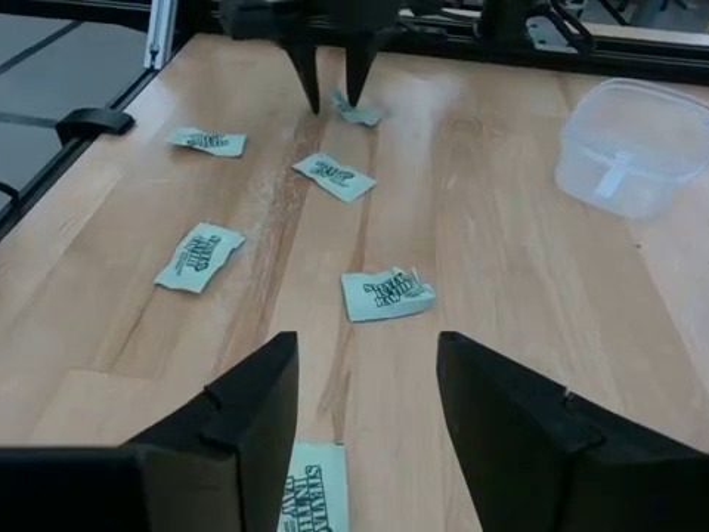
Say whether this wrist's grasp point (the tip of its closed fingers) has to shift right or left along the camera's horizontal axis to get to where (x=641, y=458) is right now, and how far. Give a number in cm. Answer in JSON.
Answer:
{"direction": "right", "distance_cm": 2.8}

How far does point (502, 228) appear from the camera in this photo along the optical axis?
34.6cm

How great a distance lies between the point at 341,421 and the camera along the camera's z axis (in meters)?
0.23

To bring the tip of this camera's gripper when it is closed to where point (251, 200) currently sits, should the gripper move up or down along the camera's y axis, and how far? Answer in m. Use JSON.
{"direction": "up", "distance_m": 0.067}

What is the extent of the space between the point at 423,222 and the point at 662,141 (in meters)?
0.26

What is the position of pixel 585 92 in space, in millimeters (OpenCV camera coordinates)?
(242, -183, 522)

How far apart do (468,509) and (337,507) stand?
5.6 cm

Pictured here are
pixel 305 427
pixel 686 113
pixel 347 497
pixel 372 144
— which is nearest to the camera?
pixel 347 497

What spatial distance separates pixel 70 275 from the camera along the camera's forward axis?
0.28 meters

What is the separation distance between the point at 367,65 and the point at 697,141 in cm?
30.9

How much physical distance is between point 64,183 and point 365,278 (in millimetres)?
233

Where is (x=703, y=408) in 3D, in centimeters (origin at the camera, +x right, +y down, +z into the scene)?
(17.7, 7.3, 25.5)

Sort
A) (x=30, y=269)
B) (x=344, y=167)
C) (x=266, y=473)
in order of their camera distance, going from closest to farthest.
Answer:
(x=266, y=473) → (x=30, y=269) → (x=344, y=167)

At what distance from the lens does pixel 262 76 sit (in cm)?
48.7

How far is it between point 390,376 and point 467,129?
278 millimetres

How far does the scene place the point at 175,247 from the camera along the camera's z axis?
0.983 feet

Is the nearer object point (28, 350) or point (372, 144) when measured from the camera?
point (28, 350)

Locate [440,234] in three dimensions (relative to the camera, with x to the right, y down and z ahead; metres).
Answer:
(0.059, -0.022, 0.334)

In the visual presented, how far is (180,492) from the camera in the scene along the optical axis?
0.133ft

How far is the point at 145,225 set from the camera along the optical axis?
0.31 metres

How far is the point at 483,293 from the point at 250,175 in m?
0.19

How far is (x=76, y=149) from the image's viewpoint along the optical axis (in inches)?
14.47

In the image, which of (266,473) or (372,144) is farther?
(372,144)

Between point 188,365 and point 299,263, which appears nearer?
point 188,365

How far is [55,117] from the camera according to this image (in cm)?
194.7

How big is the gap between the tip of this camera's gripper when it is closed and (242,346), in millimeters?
157

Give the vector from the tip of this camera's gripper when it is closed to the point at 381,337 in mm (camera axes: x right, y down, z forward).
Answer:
(12, 20, 157)
